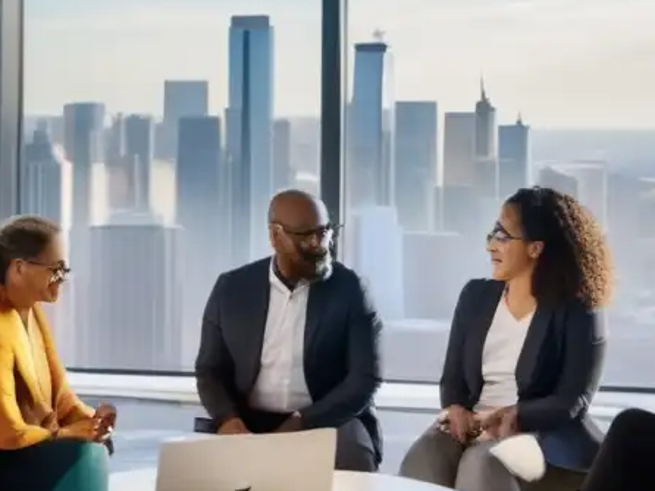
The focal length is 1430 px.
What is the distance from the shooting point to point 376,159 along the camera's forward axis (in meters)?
5.72

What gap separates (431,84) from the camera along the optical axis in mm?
5675

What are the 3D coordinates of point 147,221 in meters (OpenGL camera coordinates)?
(-0.75, 0.10, -5.91)

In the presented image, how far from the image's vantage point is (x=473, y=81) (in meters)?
5.65

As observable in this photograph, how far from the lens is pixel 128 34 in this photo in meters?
5.89

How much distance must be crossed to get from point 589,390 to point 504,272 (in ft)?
1.48

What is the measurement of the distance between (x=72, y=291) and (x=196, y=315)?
544mm

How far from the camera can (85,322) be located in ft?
19.7

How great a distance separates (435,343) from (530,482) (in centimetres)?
162

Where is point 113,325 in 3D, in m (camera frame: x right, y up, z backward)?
(-0.89, -0.33, -5.96)

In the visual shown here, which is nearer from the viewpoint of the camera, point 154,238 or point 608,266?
point 608,266

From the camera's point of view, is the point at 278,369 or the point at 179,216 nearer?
the point at 278,369

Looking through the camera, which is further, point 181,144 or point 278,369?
point 181,144

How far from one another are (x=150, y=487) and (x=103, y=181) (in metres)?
2.65

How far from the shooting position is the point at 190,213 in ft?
19.3

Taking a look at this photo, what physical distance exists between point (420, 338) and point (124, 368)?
49.7 inches

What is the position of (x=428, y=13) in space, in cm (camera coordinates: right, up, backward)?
(40, 91, -565)

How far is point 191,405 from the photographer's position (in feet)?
19.0

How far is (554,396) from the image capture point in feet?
14.1

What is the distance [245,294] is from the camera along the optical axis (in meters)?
4.60

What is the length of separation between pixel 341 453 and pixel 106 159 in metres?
2.08
